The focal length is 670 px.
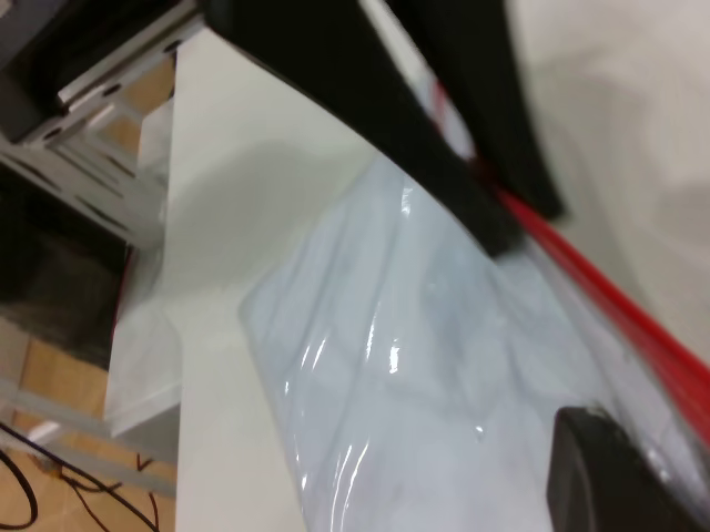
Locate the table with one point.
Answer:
(223,276)

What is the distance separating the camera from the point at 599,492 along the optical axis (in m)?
0.094

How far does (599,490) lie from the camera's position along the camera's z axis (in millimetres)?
95

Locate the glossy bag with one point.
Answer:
[432, 389]

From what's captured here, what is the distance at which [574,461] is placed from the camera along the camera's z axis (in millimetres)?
103

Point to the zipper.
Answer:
(620, 305)
